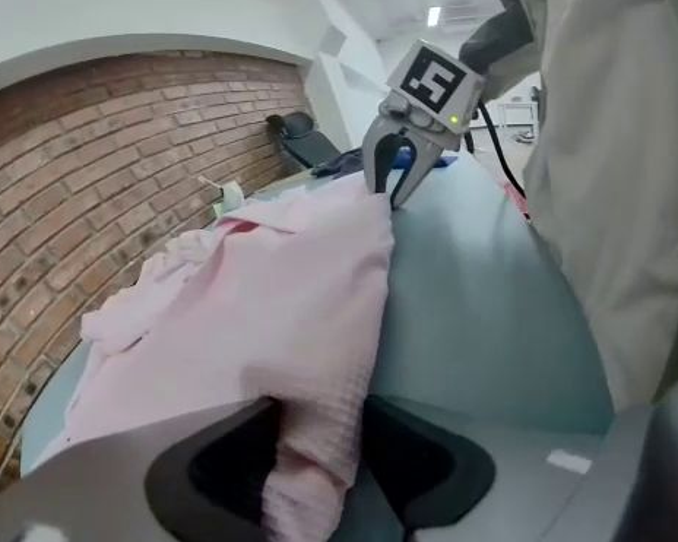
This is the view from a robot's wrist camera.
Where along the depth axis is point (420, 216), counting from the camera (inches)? 10.4 in
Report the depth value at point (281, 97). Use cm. 114.5 cm
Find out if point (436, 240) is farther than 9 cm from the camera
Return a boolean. True
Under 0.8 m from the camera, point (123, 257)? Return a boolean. True
